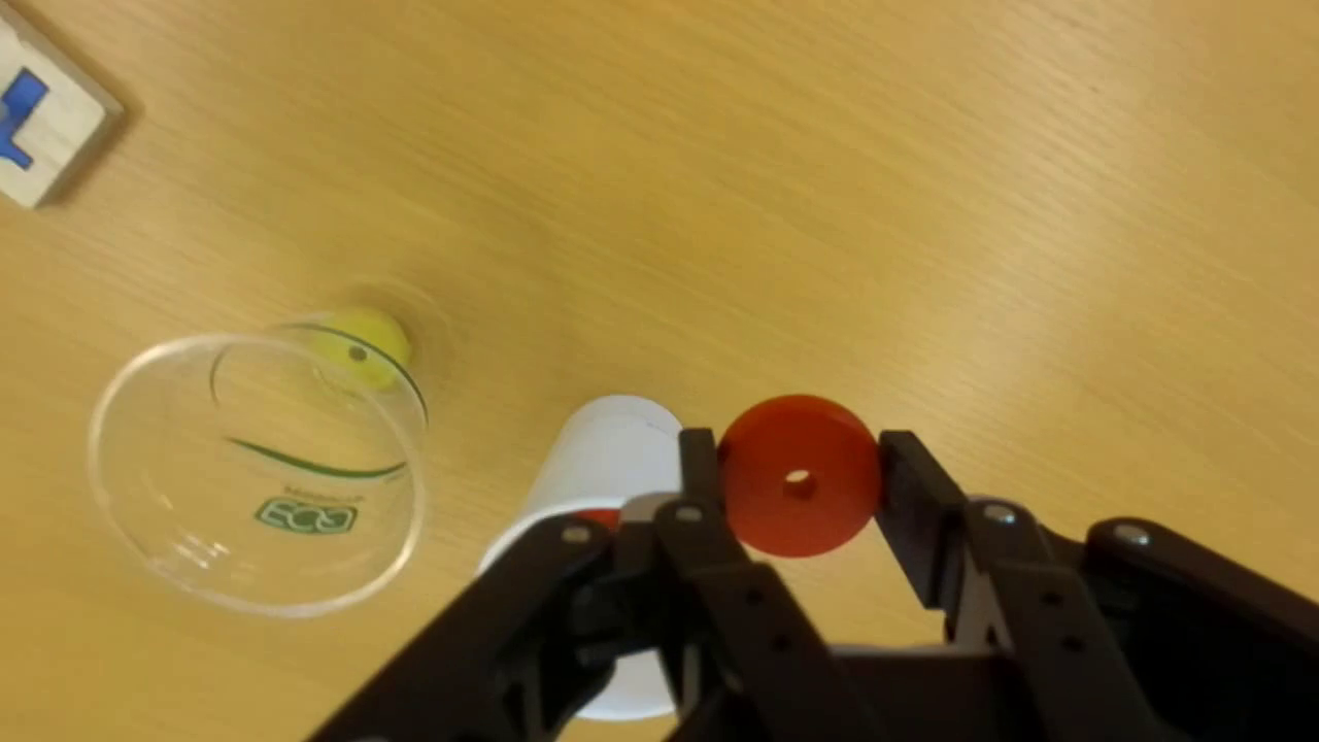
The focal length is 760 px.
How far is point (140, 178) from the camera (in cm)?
29.1
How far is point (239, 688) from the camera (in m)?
0.396
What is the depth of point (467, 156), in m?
0.289
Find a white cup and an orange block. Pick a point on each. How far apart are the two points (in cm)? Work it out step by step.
White cup: pixel (618, 452), depth ≈ 26.0 cm
Orange block: pixel (797, 449), depth ≈ 16.0 cm
Offset in the image plane ≈ 4.5 cm
Depth offset = 26.0 - 16.0 = 10.0 cm
Straight-line distance = √(offset in the image plane² + depth offset²) = √(4.5² + 10.0²) = 11.0 cm
